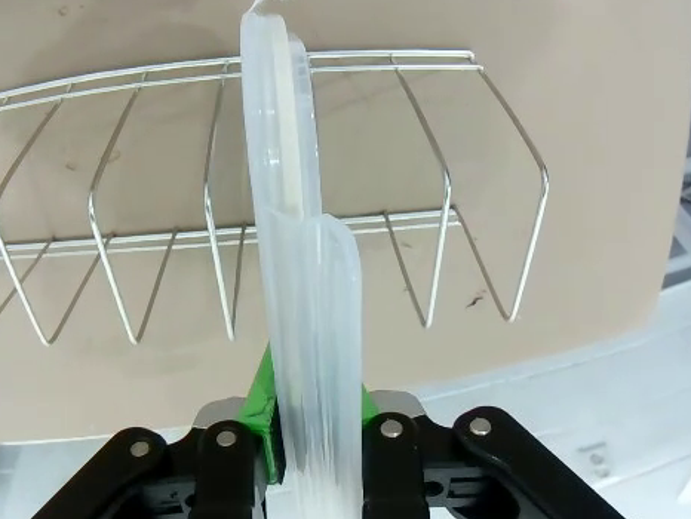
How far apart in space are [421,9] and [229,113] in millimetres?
100

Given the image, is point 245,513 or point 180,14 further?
point 180,14

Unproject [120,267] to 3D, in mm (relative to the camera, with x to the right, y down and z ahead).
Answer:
(-125, 5, 283)

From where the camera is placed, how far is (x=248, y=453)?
0.101m

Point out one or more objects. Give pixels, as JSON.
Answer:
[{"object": "wire rack", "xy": [218, 240]}]

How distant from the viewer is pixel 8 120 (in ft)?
0.763

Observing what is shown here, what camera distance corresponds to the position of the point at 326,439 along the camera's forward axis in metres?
0.118

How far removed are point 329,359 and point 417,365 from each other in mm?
234

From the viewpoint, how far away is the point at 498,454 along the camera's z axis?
0.098 metres

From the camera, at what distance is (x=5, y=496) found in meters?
1.595

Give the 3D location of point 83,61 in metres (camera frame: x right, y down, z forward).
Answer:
(-0.123, -0.093, 0.221)

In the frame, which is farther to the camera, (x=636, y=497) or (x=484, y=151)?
(x=636, y=497)

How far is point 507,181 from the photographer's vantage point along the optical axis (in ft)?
0.877

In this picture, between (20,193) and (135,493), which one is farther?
(20,193)

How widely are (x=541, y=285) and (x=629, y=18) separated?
16.0 cm

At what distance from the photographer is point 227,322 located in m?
0.301

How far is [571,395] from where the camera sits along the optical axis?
59.17 inches

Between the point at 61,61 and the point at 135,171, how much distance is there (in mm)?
68
